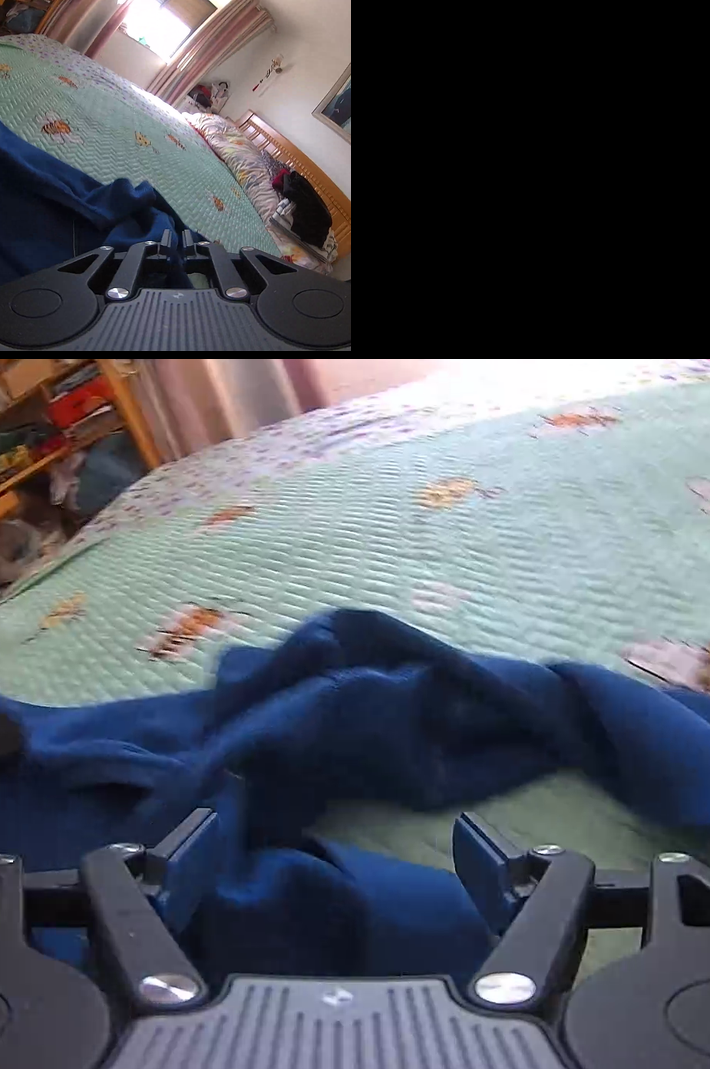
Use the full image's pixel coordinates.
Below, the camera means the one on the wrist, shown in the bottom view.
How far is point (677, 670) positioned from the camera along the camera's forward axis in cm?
29.3

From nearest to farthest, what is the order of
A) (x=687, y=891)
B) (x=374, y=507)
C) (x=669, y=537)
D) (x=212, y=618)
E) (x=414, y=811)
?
(x=687, y=891) → (x=414, y=811) → (x=669, y=537) → (x=212, y=618) → (x=374, y=507)

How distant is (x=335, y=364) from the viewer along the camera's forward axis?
2.167m

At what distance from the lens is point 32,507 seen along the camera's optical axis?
211.3 centimetres

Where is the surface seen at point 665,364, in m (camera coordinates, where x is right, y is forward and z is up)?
(0.692, 0.945, 0.756)

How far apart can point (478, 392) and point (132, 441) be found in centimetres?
160.3

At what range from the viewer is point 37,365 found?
1.796 m

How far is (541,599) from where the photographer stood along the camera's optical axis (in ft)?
1.300

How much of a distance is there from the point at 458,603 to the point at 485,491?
9.46 inches

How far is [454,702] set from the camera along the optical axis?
10.29 inches

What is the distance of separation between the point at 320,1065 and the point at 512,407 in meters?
1.075

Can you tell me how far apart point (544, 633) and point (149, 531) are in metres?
0.866

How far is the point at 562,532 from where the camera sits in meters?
0.468

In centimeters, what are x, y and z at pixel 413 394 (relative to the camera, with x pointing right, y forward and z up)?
(15.5, 129.9, 81.8)

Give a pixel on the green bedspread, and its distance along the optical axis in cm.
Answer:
[492,531], 51.0 cm

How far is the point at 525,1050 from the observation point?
4.9 cm

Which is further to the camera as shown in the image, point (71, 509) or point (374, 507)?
point (71, 509)

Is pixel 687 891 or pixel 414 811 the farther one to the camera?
pixel 414 811
